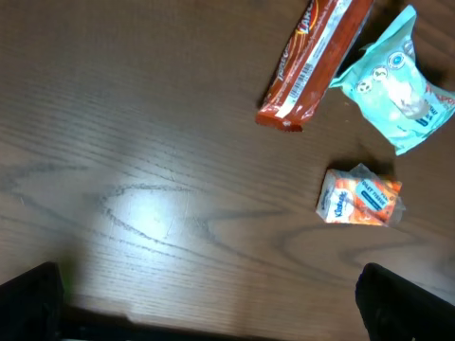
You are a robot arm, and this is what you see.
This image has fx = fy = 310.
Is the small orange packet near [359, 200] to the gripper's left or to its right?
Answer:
right
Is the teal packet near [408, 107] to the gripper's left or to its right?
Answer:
right
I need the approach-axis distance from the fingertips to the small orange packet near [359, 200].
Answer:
7.8 inches
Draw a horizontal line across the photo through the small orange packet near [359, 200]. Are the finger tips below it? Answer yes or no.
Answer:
yes
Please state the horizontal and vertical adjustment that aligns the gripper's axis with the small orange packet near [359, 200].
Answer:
right: 6.1 inches / down: 3.6 inches
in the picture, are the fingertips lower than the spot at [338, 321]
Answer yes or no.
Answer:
no
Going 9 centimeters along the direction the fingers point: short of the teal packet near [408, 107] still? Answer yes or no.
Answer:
yes
